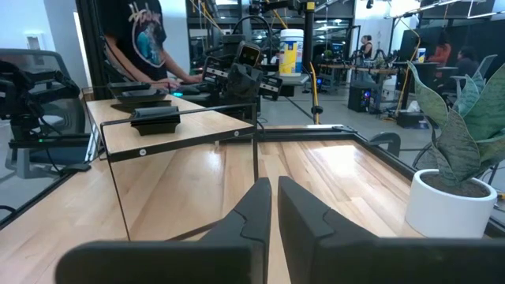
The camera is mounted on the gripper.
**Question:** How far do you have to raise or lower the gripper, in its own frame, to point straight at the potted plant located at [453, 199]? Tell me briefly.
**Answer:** It's 12.9 cm down in the gripper's frame.

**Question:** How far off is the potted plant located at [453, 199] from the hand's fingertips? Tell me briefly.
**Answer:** 34.2 cm in a straight line.

